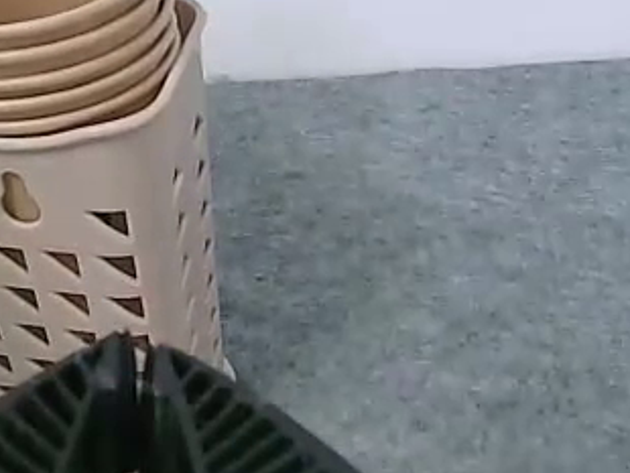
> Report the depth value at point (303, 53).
Roughly 51.2 cm.
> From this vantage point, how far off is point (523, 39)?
I'd say 50.4 cm.
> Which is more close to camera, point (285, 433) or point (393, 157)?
I'd say point (285, 433).
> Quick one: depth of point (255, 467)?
Depth: 10.1 cm.
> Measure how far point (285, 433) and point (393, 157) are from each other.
Approximately 33.6 cm.
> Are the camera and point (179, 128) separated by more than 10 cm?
Yes.
